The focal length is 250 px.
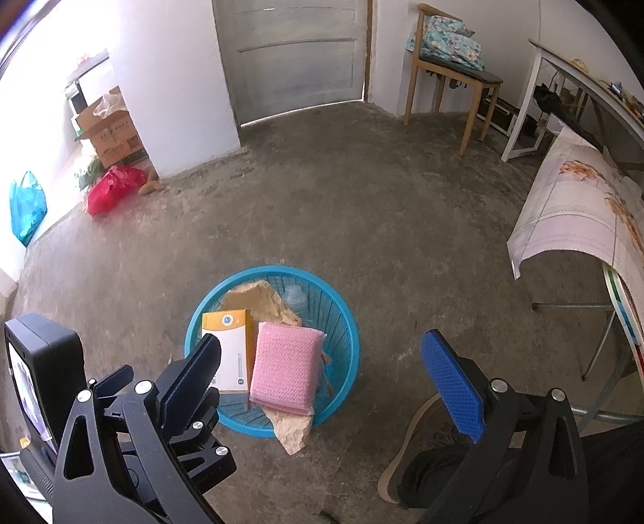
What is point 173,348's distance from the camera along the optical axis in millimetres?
525

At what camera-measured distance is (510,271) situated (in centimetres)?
62.6

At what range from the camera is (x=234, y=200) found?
799 mm

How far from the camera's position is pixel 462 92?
1.149 metres

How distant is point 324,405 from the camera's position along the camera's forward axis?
295 mm

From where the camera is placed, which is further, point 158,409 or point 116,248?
point 116,248

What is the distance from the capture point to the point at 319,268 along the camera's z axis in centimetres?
64.6

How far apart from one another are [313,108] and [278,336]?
1346 mm

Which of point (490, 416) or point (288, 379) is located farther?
point (288, 379)

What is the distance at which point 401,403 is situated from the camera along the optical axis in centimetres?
45.7

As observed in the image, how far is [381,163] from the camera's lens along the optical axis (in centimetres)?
89.9

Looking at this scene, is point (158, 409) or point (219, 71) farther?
point (219, 71)

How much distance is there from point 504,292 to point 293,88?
132.5cm

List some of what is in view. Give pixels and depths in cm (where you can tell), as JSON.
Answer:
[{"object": "red bag", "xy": [115, 188], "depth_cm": 76.8}, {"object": "wooden chair", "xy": [445, 73], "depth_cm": 70.8}, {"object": "cloth-covered table", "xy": [584, 202]}, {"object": "pink bubble-wrap pouch", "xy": [284, 369], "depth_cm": 27.8}, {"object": "blue bag", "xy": [26, 206]}, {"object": "round blue basket", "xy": [350, 351], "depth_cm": 31.7}]

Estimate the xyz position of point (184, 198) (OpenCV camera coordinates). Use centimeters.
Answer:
(-51.5, -26.2, 82.2)

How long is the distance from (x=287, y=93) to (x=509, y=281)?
1.316 m

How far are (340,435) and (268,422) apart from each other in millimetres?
218

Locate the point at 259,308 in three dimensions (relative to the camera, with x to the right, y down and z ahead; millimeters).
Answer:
(-94, 64, 375)
